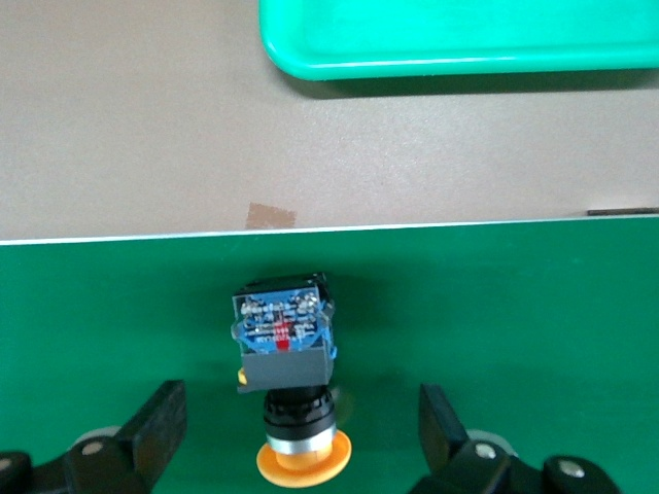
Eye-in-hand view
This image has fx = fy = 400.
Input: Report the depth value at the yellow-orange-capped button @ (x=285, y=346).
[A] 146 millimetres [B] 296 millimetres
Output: A
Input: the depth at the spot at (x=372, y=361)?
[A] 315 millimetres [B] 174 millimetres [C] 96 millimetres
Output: B
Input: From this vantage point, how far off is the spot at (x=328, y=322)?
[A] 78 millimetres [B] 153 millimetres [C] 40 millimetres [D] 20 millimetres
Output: B
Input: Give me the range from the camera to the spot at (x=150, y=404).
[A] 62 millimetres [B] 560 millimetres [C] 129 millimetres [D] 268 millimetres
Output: C
